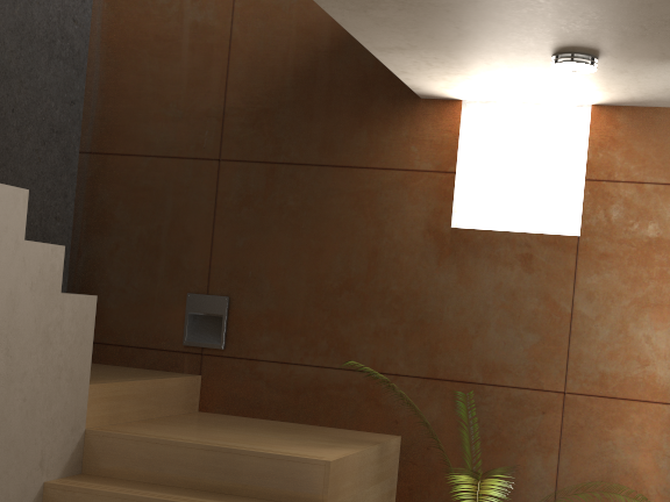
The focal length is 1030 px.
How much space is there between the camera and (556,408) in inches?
180

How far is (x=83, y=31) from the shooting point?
547 centimetres

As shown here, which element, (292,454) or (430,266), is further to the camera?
(430,266)

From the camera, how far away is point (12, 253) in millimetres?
3725

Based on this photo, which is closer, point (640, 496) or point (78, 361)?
point (78, 361)

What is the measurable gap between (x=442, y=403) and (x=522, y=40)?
5.93 ft

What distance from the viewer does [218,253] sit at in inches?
204

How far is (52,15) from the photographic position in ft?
17.1

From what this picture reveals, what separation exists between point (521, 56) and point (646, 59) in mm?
466

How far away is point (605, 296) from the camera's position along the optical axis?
14.9 feet

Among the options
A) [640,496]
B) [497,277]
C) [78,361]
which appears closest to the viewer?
[78,361]

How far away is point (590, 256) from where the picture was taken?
4.59 metres

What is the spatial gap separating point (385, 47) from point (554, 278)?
1.35 metres

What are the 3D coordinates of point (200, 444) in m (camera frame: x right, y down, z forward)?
(-0.52, 0.76, 4.05)

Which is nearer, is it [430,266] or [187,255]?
[430,266]

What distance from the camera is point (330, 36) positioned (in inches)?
200

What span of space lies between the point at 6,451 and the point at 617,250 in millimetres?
2663

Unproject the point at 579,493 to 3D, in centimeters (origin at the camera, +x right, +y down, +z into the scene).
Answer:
(104, 103, 426)

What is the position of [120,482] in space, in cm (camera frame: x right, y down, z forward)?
(-84, 91, 407)

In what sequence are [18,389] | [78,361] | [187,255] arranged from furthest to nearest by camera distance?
[187,255]
[78,361]
[18,389]

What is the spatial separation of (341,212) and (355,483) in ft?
4.60

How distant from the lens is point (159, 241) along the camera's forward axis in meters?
5.30

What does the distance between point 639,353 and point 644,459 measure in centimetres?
47
